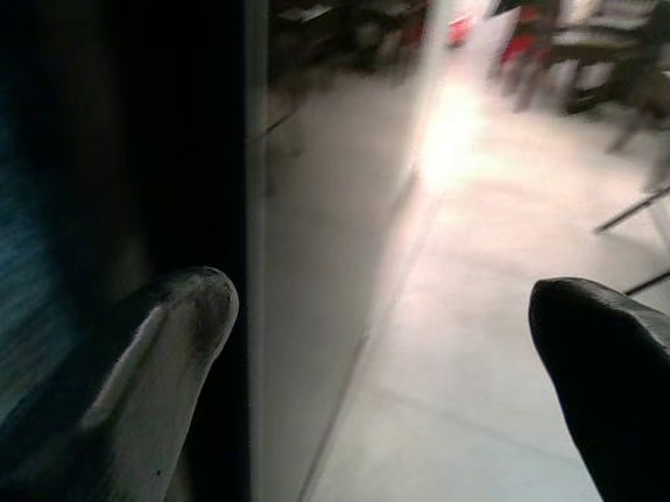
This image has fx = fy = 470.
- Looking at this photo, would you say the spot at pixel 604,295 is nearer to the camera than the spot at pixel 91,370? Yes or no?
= no
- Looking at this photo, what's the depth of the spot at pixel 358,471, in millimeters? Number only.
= 848
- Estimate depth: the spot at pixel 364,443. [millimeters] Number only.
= 886
